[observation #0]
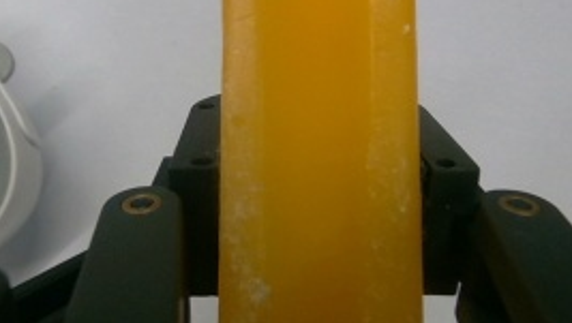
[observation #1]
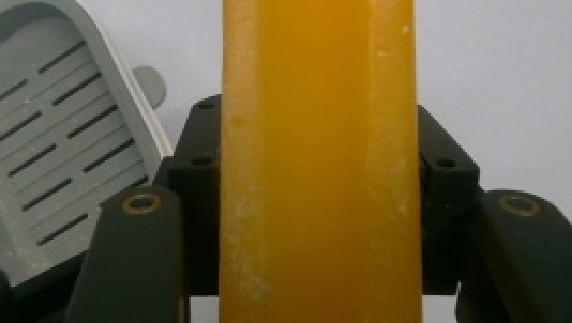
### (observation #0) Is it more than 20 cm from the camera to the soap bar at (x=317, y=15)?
no

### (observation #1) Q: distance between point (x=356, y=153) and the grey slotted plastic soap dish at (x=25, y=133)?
Roughly 16.8 cm.

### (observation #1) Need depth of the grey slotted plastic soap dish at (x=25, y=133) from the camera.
That's 19.1 cm.

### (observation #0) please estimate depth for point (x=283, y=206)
Depth: 7.4 cm.

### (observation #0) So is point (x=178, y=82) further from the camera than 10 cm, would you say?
yes

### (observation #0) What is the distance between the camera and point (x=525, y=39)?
Somewhere near 24.3 cm.

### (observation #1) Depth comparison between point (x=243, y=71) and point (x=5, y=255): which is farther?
The farther one is point (x=5, y=255).

